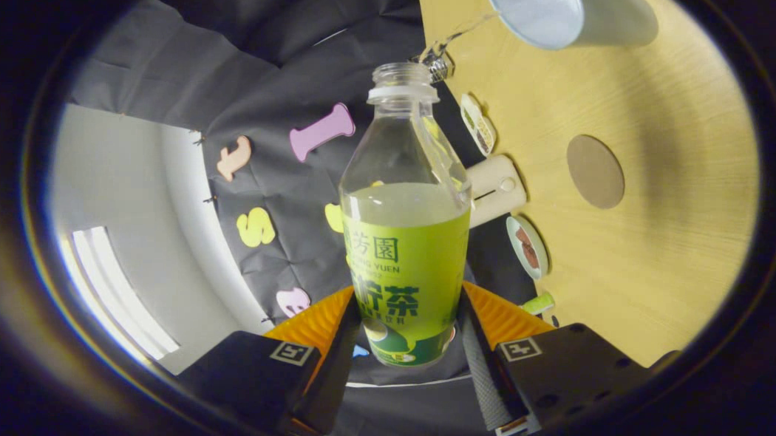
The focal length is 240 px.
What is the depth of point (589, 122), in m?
0.205
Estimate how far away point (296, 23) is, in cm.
67.4
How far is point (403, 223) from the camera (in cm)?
8.7
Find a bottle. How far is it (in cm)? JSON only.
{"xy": [404, 181], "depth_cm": 9.0}
